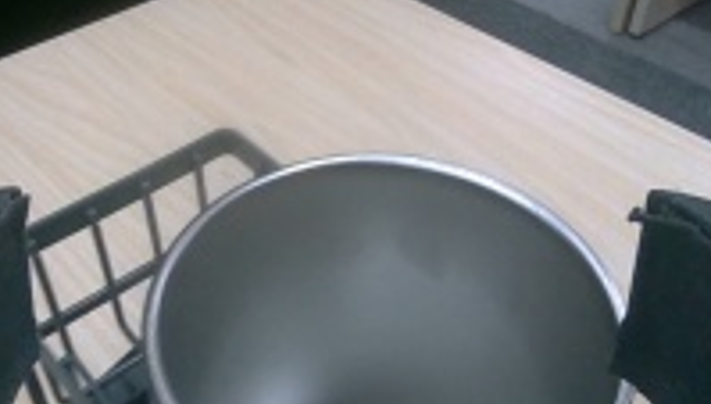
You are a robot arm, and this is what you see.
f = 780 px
Prompt: Judging by depth only, is the surface at (x=498, y=391) nearer to the viewer than the surface at (x=158, y=1)?
Response: yes

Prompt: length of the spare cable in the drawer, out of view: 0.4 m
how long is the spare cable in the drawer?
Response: 0.4 m

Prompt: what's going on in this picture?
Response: a round, shiny-rimmed metal container sits between two dark gripper fingers, with a dark wire-style basket beside it on a pale wooden table.

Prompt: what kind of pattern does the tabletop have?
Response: it has a light wood grain with fine streaks running across it.

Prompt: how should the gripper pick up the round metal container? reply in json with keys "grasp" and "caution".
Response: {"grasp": "close gently on opposite sides of the rim", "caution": "avoid snagging the basket next to it and keep the container level"}

